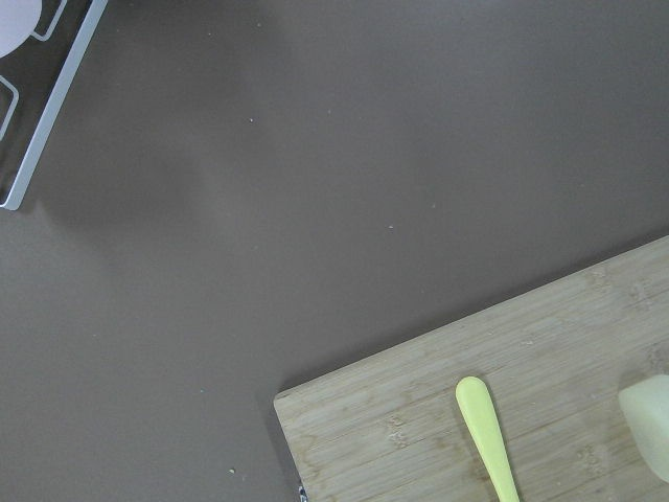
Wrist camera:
How distant is the surface at x=41, y=105 from the surface at x=9, y=342, in centimeters? Just the number.
17.7
What's the depth to the surface at x=569, y=31, in centimeters? Just the number.
38.1
Tell me the distance between the camera and the surface at x=9, y=342. [centimeters] Just the number.
35.5
So how far away from us is the surface at x=41, y=105 in this picture, in centimeters? Just the number.
36.0
For this image, is the surface at x=193, y=169 less than 20cm away from the camera?
no
How far does the surface at x=595, y=25 lie from the point of view of this shot, in centimeters? Just the number.
38.2
distance camera the surface at x=214, y=310
[centimeters] Just the number.
35.8
From this vantage point, how far off is the surface at x=563, y=121, in centimeters? Just the number.
37.4
